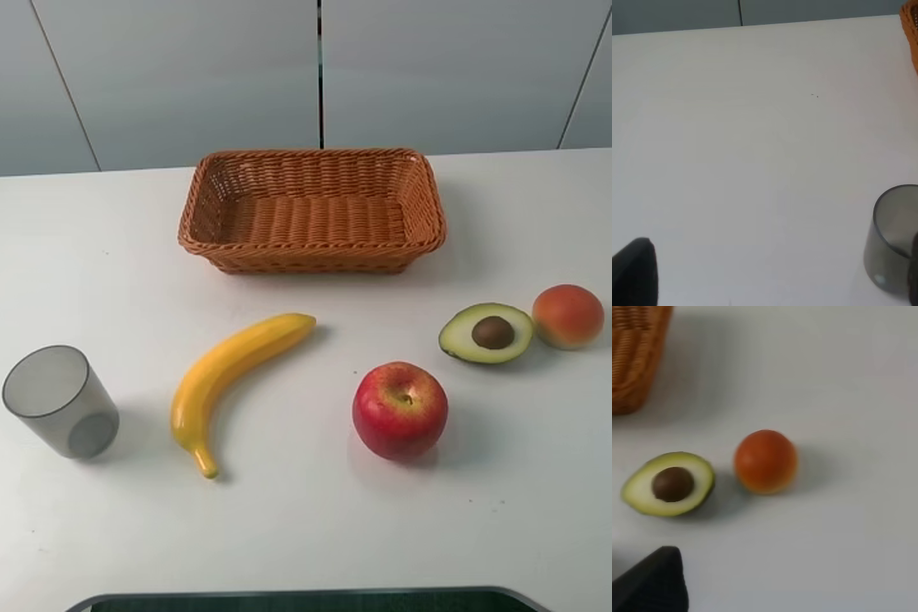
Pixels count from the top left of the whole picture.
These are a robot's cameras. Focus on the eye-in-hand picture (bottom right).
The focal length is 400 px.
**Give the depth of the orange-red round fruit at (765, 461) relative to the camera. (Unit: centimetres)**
Roughly 38.9 cm.

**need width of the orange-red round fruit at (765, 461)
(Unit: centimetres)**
Roughly 6.6 cm.

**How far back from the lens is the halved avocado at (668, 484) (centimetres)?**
Roughly 38.2 cm from the viewpoint.

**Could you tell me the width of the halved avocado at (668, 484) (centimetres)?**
Roughly 8.5 cm.

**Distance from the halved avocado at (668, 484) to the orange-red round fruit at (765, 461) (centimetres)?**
~9.3 cm

